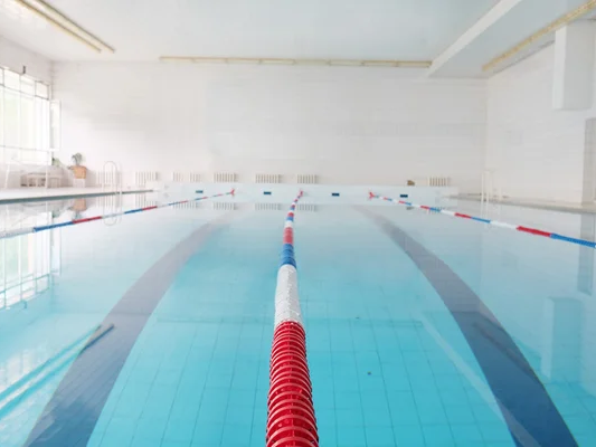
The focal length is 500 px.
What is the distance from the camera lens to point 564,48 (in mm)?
8734

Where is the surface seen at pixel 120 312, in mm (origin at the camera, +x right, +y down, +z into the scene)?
(-844, 422, 2348)

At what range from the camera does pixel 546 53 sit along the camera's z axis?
10409 mm

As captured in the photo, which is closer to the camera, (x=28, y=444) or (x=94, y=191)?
(x=28, y=444)

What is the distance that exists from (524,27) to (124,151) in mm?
10095

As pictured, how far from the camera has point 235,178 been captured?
13.8 meters

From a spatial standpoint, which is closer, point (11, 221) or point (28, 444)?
point (28, 444)

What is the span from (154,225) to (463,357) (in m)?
4.48

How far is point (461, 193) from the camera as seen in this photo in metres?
13.6

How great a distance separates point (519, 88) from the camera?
11.7 m

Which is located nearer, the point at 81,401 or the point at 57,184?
the point at 81,401

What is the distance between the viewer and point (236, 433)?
4.59ft

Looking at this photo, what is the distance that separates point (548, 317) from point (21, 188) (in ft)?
40.4

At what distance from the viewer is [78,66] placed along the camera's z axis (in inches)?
528

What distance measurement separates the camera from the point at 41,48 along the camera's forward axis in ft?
39.4

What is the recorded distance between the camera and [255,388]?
1.64 m

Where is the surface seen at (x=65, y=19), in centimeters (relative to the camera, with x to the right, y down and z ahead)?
(-451, -395, 956)

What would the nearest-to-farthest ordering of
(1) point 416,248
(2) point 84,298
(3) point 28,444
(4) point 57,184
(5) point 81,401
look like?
(3) point 28,444 → (5) point 81,401 → (2) point 84,298 → (1) point 416,248 → (4) point 57,184

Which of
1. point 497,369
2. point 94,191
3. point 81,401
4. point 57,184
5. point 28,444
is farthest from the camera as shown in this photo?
point 57,184

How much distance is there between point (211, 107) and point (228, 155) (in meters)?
1.37

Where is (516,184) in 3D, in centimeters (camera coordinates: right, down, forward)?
(519, -92, 1199)

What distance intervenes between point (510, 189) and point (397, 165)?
2.98 m

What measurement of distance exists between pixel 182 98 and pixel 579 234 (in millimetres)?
11011
